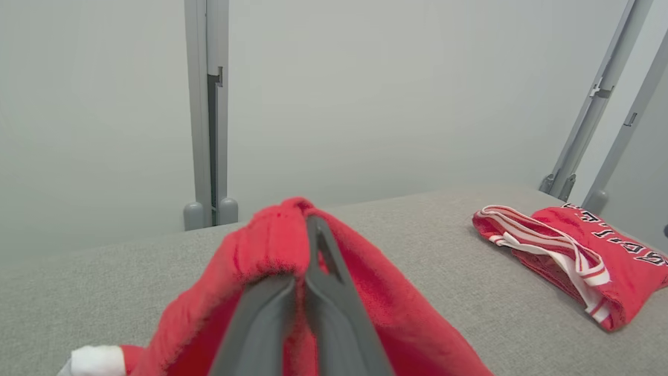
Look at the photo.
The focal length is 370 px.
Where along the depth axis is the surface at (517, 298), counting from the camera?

377 mm

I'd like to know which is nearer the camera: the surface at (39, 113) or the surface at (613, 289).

the surface at (613, 289)

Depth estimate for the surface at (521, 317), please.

352 mm

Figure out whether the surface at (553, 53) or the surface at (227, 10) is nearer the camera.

the surface at (227, 10)

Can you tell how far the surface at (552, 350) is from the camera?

322 mm

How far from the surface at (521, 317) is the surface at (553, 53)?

838 mm

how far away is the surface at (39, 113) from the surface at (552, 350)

717 mm

